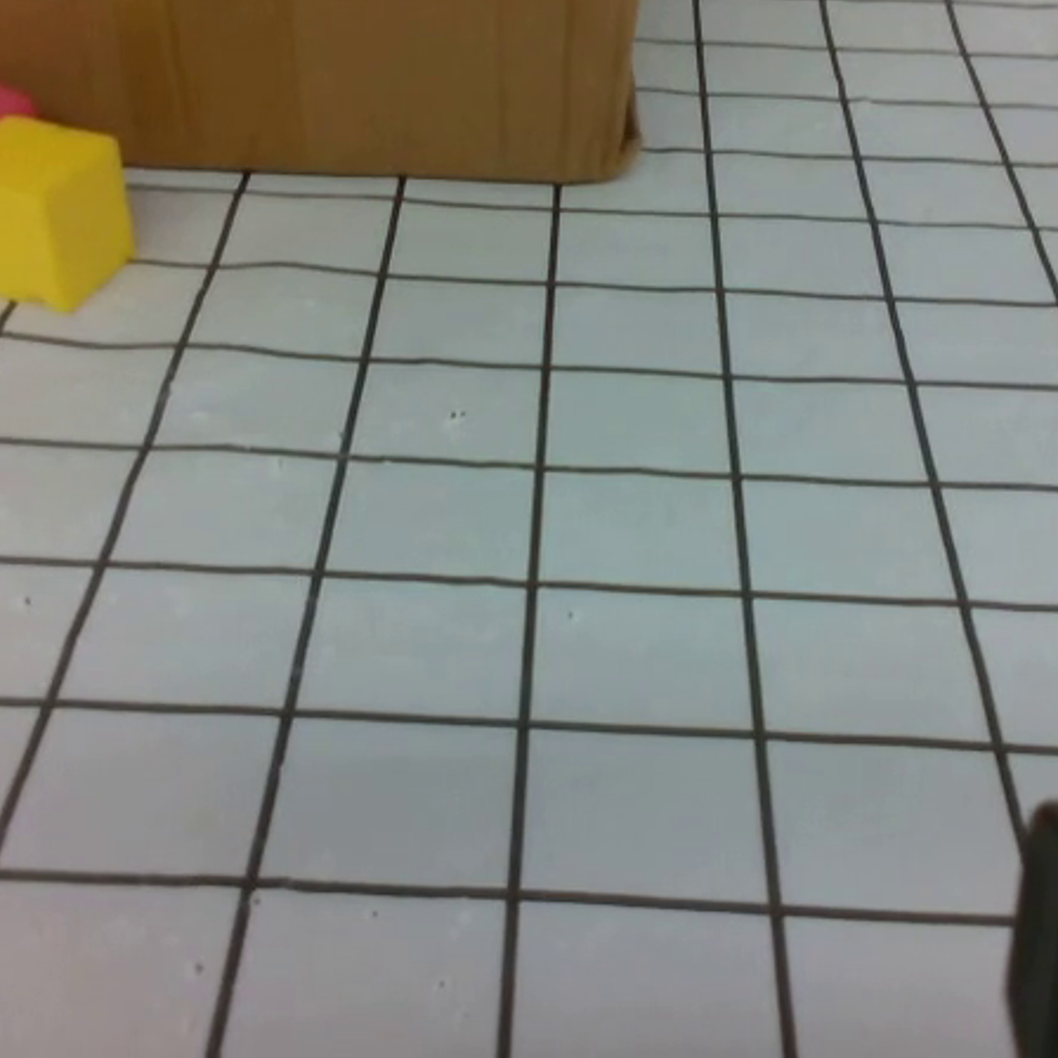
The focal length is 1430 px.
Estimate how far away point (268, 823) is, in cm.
26.9
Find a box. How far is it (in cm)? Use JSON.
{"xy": [310, 48], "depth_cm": 40.1}
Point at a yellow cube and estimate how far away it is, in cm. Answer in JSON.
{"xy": [31, 206], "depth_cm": 35.7}
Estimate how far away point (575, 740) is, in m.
0.286
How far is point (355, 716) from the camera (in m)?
0.288
